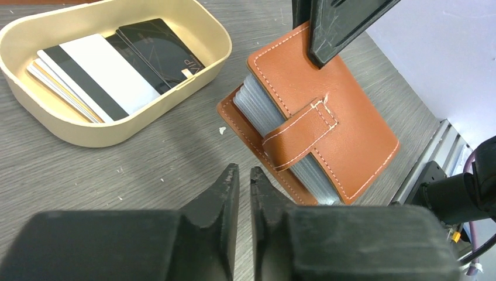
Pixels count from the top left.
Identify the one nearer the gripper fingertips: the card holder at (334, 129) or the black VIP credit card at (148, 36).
The card holder
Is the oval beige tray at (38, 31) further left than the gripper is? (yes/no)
Yes
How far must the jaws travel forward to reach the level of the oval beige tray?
0.101 m
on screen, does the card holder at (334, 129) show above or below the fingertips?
Above
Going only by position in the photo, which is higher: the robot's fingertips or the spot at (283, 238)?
The robot's fingertips
